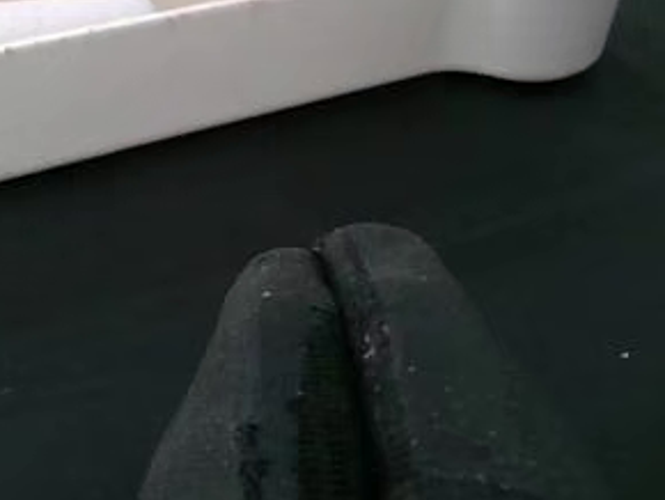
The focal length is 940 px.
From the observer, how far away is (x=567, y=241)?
0.234 meters

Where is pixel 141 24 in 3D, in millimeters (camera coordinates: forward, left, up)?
(216, 46, 53)

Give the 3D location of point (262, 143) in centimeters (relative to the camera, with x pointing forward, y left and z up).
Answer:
(25.5, 2.0, 2.9)

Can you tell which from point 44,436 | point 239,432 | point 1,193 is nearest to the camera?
point 239,432

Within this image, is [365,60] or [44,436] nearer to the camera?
[44,436]

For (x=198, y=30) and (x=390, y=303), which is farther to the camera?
(x=198, y=30)

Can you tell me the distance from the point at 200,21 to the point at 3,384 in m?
0.097

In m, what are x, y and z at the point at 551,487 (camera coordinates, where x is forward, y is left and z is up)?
(0.063, -0.014, -0.015)

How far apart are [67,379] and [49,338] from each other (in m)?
0.012

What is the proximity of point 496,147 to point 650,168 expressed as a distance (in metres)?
0.042

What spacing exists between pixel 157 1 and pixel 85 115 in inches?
1.85

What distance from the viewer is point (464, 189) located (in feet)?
0.810

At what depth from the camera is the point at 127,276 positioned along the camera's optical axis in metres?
0.213

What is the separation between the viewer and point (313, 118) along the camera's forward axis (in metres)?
0.267

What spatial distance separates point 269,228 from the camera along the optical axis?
0.229m

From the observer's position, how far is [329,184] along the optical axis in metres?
0.245

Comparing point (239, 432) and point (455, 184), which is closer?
point (239, 432)

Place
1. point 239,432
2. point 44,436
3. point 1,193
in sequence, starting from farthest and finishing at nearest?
point 1,193 > point 44,436 > point 239,432

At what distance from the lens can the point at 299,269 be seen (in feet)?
0.283

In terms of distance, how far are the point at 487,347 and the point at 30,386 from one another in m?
0.139

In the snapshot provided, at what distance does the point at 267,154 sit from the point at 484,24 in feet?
0.241

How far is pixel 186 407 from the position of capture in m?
0.075

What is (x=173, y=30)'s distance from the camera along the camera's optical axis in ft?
0.725
